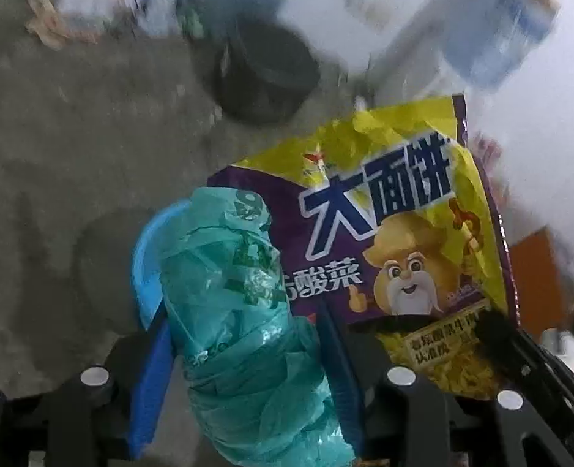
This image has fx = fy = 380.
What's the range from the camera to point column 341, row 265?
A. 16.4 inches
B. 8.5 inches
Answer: B
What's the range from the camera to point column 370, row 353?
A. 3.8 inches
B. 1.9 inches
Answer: A
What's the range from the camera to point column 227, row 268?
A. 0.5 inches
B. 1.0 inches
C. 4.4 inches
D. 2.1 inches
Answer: C
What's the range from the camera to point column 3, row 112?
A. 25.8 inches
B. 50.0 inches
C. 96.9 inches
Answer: A
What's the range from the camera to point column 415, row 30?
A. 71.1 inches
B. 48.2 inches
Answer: B
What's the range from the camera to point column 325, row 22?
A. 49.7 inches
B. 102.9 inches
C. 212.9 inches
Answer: A
